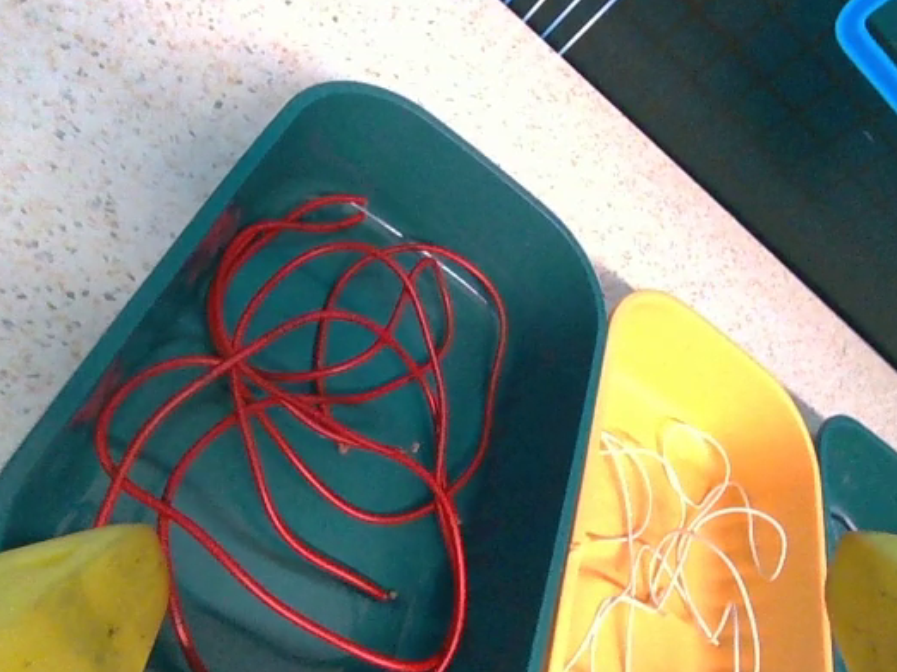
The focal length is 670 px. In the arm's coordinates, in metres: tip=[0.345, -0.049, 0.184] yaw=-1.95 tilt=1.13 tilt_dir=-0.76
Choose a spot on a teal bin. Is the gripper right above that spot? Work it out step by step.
Teal bin: at (356, 140)
Spot straight below the gripper: (185, 633)
Error right in the image ≈ 0.022 m
Error up in the image ≈ 0.196 m
Image right, in the arm's axes = (cos(yaw), sin(yaw)) = (cos(-1.95), sin(-1.95)) = (-0.370, -0.929)
Image up, in the arm's axes = (-sin(yaw), cos(yaw)) = (0.929, -0.370)
Move = error right * image right + error up * image up = 0.022 * (-0.370, -0.929) + 0.196 * (0.929, -0.370) = (0.174, -0.093) m
Goal = tip + move = (0.345, -0.049) + (0.174, -0.093) = (0.519, -0.142) m
Length of the move = sqrt(0.174^2 + (-0.093)^2) = 0.197 m
Lined up (within 0.02 m)? 0.197 >= 0.02, so no
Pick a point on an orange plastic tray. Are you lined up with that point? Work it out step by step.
Orange plastic tray: at (669, 365)
Spot straight below the gripper: (185, 633)
Error right in the image ≈ 0.224 m
Error up in the image ≈ 0.151 m
Image right, in the arm's axes = (cos(yaw), sin(yaw)) = (cos(-1.95), sin(-1.95)) = (-0.370, -0.929)
Image up, in the arm's axes = (-sin(yaw), cos(yaw)) = (0.929, -0.370)
Move = error right * image right + error up * image up = 0.224 * (-0.370, -0.929) + 0.151 * (0.929, -0.370) = (0.057, -0.264) m
Goal = tip + move = (0.345, -0.049) + (0.057, -0.264) = (0.402, -0.313) m
Length of the move = sqrt(0.057^2 + (-0.264)^2) = 0.270 m
Lined up (within 0.02 m)? 0.270 >= 0.02, so no
